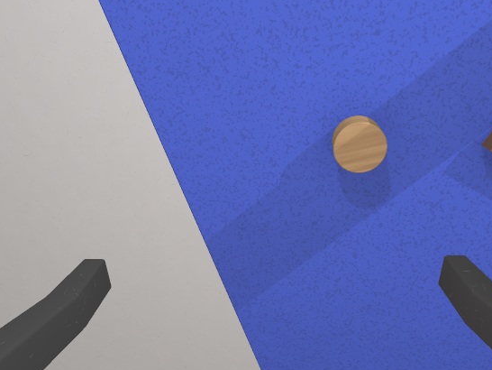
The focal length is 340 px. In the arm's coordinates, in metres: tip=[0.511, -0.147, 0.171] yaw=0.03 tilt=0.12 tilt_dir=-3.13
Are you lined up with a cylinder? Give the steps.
Cylinder: pixel (359, 144)
Spot straight below the gripper: (301, 126)
Error right in the image ≈ 0.046 m
Error up in the image ≈ -0.007 m
Image right, in the arm's axes = (cos(yaw), sin(yaw)) = (cos(0.03), sin(0.03)) = (1.000, 0.030)
Image up, in the arm's axes = (-sin(yaw), cos(yaw)) = (-0.030, 1.000)
Move = error right · image right + error up · image up = 0.046 · (1.000, 0.030) + (-0.007) · (-0.030, 1.000) = (0.046, -0.006) m
Target = tip + move = (0.511, -0.147) + (0.046, -0.006) = (0.557, -0.153) m
Distance to move = √(0.046² + (-0.006)²) = 0.046 m
Lined up (within 0.02 m)? 0.046 ≥ 0.02, so no
